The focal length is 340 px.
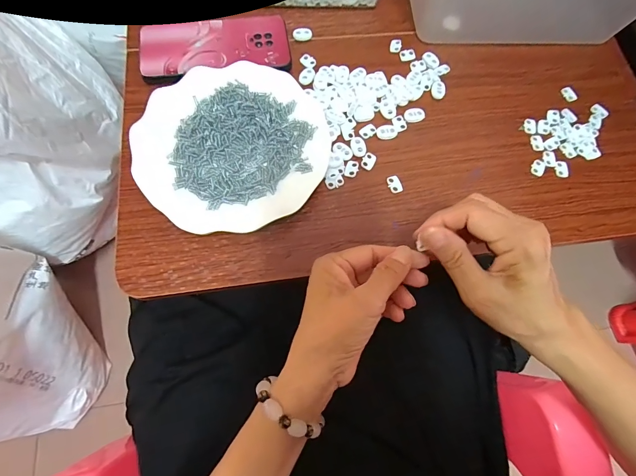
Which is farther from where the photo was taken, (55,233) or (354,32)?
(55,233)

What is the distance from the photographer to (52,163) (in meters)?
0.555

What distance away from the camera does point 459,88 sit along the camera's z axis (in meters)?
0.389

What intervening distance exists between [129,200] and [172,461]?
0.279 meters

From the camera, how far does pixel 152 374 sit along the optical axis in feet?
1.243

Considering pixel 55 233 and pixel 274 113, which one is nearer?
pixel 274 113

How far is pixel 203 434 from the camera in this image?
385 mm

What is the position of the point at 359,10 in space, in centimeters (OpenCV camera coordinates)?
(5.2, -28.9, 42.6)

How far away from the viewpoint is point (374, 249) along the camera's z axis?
266mm

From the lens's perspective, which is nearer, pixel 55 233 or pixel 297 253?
pixel 297 253

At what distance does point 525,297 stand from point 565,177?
8.25 inches

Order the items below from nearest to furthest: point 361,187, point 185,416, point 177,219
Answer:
point 177,219
point 361,187
point 185,416

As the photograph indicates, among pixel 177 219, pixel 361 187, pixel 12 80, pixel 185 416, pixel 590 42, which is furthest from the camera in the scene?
pixel 12 80

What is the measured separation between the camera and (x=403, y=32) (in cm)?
41.3

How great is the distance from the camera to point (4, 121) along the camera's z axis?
466 mm

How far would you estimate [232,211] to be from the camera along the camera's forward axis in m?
0.312

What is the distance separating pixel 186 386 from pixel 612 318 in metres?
1.005

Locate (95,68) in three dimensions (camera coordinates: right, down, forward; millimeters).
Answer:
(-399, -304, 601)

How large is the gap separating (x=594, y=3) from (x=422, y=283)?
0.444 m

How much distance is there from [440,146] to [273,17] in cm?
24.7

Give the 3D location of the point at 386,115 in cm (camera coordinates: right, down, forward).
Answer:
(7.5, -13.5, 37.0)

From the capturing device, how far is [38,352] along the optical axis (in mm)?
589

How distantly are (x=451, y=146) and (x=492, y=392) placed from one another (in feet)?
0.937
